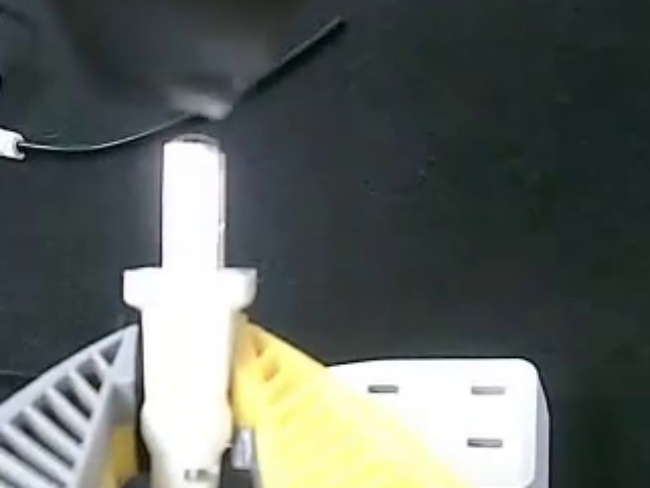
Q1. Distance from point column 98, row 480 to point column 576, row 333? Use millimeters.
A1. 153

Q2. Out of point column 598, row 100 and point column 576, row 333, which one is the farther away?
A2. point column 598, row 100

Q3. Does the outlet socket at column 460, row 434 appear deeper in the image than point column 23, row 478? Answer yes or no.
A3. Yes

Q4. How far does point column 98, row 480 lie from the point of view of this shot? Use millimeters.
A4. 102

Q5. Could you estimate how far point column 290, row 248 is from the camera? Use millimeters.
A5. 268

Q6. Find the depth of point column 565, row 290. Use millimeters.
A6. 239

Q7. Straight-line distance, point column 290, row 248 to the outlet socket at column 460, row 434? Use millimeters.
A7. 91

